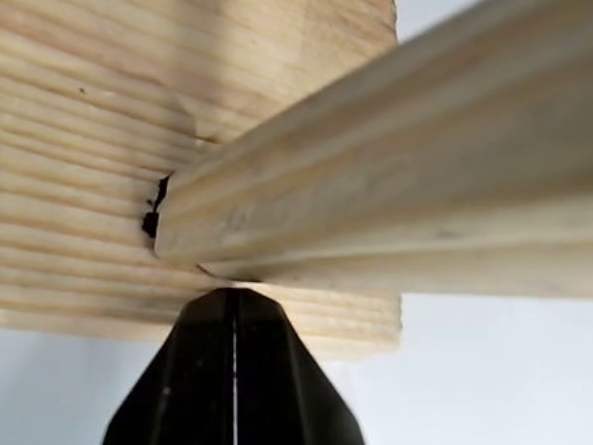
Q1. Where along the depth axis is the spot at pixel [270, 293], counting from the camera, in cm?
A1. Depth: 10.7 centimeters.

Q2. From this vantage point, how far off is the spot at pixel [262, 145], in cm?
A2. Roughly 7.4 centimeters.

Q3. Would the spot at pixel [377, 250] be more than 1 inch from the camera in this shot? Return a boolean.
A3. True

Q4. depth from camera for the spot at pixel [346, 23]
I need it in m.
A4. I'd say 0.150 meters.

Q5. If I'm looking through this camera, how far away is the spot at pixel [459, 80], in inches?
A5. It's about 2.1 inches away.

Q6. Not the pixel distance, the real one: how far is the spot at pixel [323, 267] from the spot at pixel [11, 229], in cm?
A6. Estimated: 6.9 centimeters.

